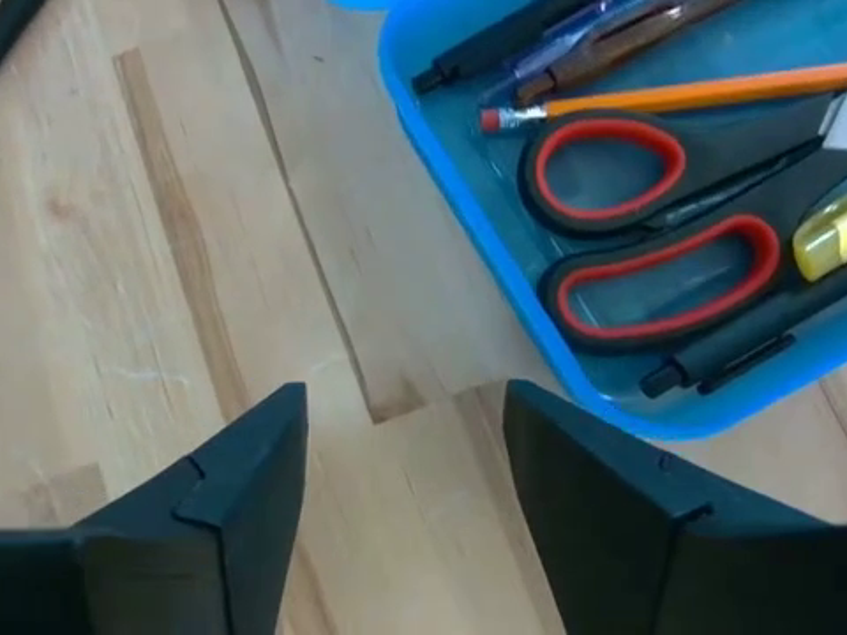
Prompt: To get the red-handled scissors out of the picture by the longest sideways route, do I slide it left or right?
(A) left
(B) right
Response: A

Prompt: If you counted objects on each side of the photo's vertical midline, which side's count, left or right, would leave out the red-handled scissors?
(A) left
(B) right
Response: A

